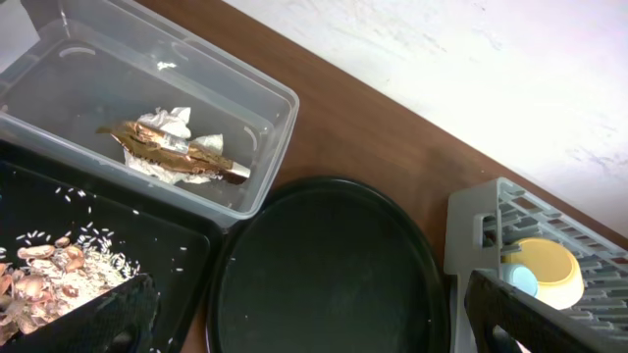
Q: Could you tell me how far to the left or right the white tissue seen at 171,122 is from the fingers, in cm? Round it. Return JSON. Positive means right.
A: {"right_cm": -17}
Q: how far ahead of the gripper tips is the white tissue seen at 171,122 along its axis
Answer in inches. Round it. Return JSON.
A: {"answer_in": 12}
